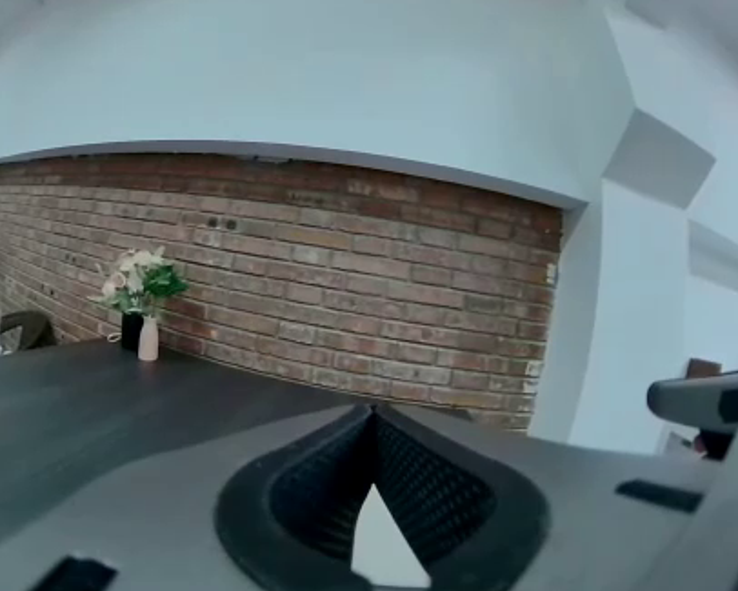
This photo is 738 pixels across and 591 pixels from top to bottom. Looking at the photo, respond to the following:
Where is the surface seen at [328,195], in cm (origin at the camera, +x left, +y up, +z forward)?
(12.6, 30.5, 79.6)

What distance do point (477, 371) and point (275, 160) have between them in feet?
3.032

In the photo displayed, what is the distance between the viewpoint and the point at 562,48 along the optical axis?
0.607 meters

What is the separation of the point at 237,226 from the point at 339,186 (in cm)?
35.3

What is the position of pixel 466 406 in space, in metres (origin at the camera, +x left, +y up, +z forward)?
(-0.300, -0.350, 0.809)

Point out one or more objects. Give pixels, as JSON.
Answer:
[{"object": "white box", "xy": [388, 548]}]

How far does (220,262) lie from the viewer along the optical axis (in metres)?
0.815

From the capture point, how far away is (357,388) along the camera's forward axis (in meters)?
0.816

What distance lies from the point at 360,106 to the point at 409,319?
0.626 m

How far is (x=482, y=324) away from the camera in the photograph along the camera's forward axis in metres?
0.798

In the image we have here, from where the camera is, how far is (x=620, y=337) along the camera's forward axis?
23.34 inches

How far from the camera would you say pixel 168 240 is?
82.0cm

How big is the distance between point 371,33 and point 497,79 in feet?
1.366

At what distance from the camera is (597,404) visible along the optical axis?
60.2 cm

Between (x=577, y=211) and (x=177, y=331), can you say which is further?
(x=177, y=331)

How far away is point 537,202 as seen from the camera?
0.775 m

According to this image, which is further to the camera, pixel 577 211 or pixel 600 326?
pixel 577 211
